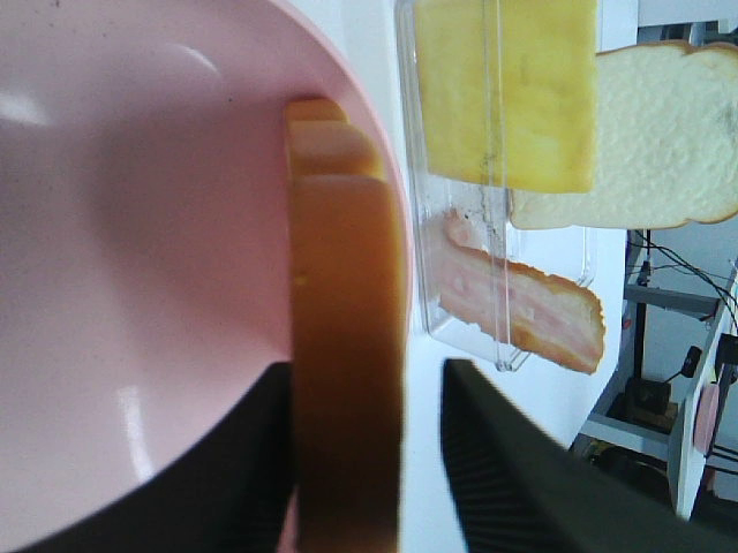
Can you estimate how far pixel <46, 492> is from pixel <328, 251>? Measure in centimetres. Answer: 12.4 cm
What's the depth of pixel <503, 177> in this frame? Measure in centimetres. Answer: 24.9 cm
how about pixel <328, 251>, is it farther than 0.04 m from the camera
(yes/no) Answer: yes
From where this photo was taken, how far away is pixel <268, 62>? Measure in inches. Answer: 7.1 in
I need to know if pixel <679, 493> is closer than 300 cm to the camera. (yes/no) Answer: yes
